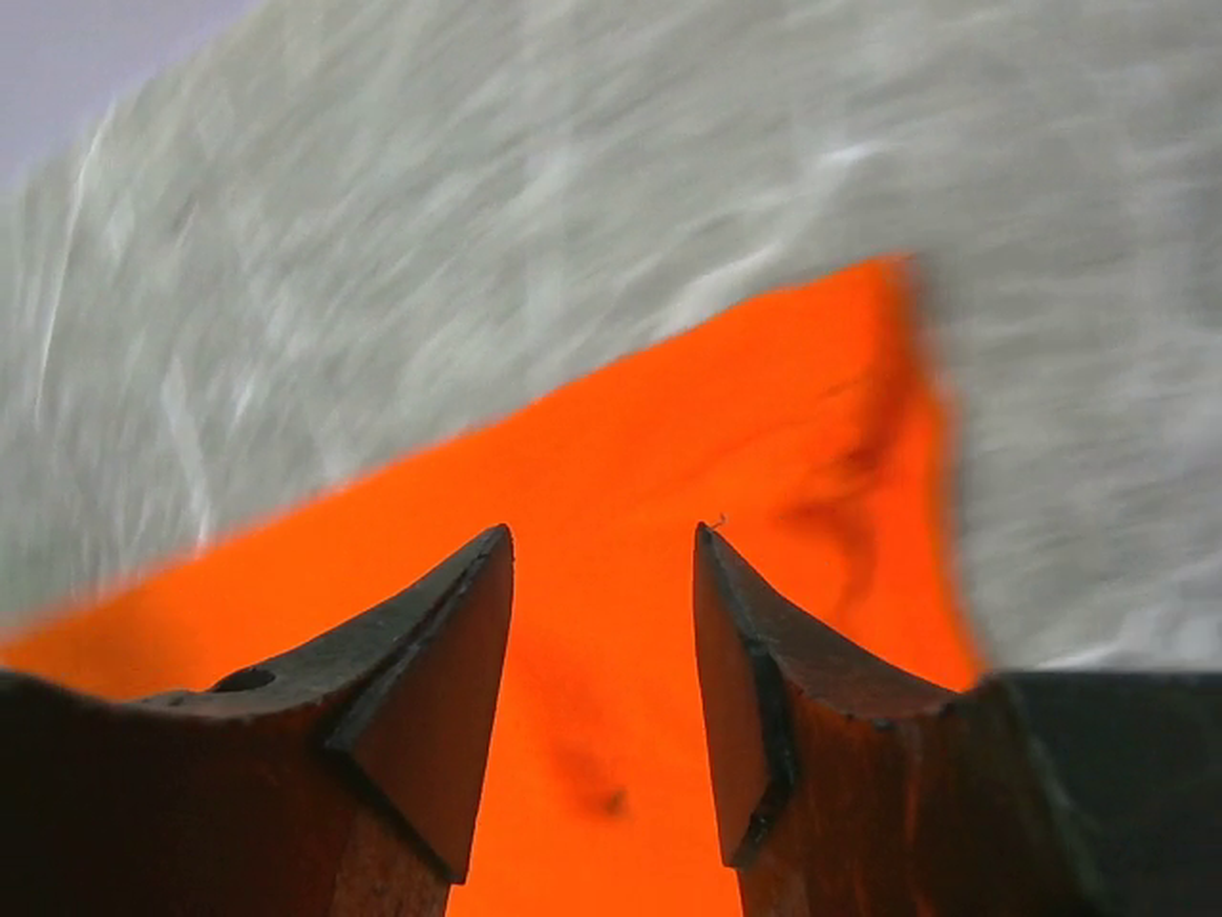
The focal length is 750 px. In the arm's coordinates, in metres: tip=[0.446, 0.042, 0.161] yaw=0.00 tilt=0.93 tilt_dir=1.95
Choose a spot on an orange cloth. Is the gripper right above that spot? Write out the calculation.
Orange cloth: at (787, 425)
Going straight down, the gripper lands at: (787, 493)
Offset right in the image ~ 0.000 m
Offset up in the image ~ 0.025 m
Image right, in the arm's axes = (cos(yaw), sin(yaw)) = (cos(0.00), sin(0.00)) = (1.000, 0.000)
Image up, in the arm's axes = (-sin(yaw), cos(yaw)) = (0.000, 1.000)
Move = offset right * image right + offset up * image up = 0.000 * (1.000, 0.000) + 0.025 * (0.000, 1.000) = (0.000, 0.025) m
Goal = tip + move = (0.446, 0.042) + (0.000, 0.025) = (0.446, 0.067) m
Distance to move = sqrt(0.000**2 + 0.025**2) = 0.025 m
Lined up (within 0.02 m)? 0.025 >= 0.02, so no
